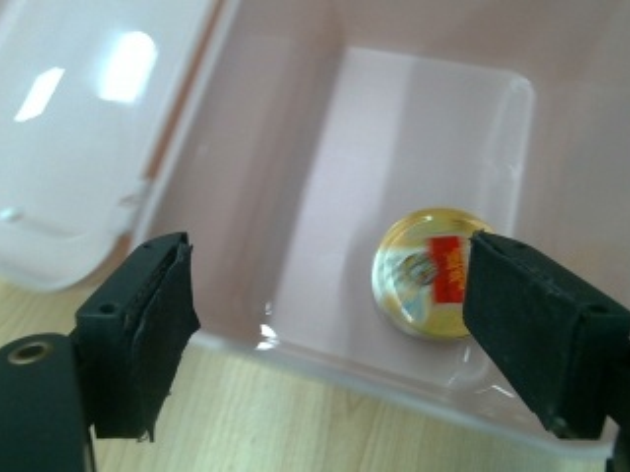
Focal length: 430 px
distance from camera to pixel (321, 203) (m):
0.272
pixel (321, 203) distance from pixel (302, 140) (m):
0.046
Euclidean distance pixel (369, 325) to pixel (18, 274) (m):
0.176
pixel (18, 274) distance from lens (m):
0.149
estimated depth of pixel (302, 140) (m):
0.284
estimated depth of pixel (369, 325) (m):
0.250
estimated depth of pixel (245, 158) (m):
0.248
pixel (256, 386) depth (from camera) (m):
0.245
